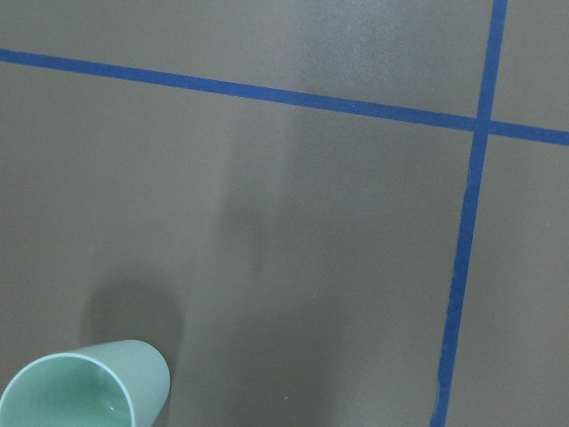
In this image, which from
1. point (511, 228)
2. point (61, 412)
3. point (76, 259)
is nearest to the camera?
point (61, 412)

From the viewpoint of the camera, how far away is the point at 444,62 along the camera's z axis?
0.300 meters

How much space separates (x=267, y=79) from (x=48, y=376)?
245 mm

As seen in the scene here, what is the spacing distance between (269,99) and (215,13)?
81 mm

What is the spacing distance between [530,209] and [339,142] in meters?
0.141

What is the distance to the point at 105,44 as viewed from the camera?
1.056 ft

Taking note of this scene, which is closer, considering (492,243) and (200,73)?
(492,243)

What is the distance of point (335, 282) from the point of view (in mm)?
292

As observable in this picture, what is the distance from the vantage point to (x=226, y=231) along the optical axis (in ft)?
0.987

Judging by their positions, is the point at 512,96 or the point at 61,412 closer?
the point at 61,412

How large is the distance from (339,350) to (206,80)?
22.2 cm

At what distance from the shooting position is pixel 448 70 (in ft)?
0.980

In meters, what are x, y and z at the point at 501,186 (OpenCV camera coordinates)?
(0.153, -0.018, 0.289)

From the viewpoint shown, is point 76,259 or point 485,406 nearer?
point 485,406

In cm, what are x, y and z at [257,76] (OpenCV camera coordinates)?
(-2.1, -10.3, 31.0)

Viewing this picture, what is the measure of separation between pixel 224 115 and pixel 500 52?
0.207 meters

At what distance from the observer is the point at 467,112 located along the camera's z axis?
29.5 centimetres

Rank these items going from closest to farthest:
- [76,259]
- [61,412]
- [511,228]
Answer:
1. [61,412]
2. [511,228]
3. [76,259]

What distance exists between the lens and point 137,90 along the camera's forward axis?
0.316 metres

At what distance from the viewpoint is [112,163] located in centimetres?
31.2

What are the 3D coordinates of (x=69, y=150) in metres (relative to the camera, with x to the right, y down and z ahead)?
(-0.166, -0.047, 0.316)

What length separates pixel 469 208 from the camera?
28.9cm

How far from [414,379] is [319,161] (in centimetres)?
16.6
